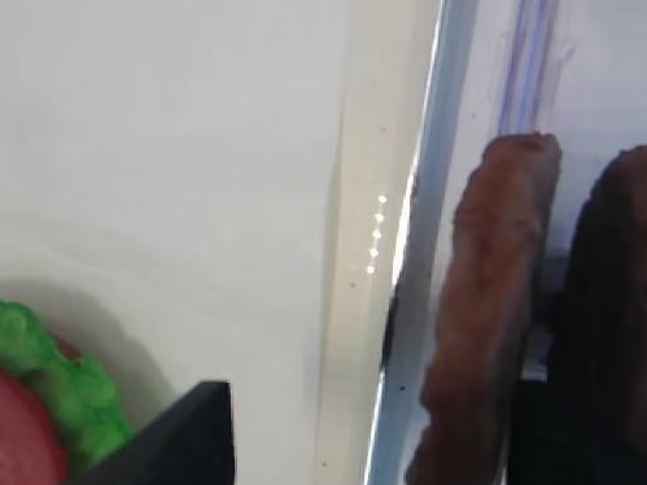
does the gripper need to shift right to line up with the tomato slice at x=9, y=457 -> No
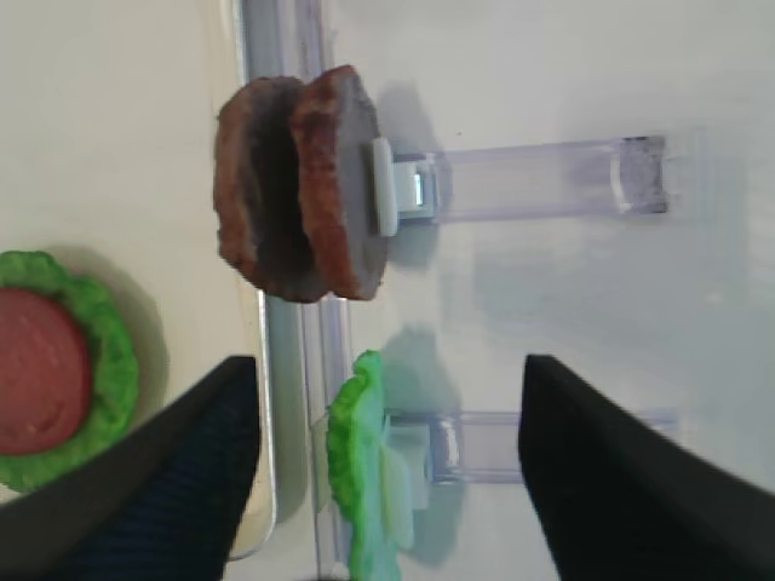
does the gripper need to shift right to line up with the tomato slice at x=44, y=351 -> No
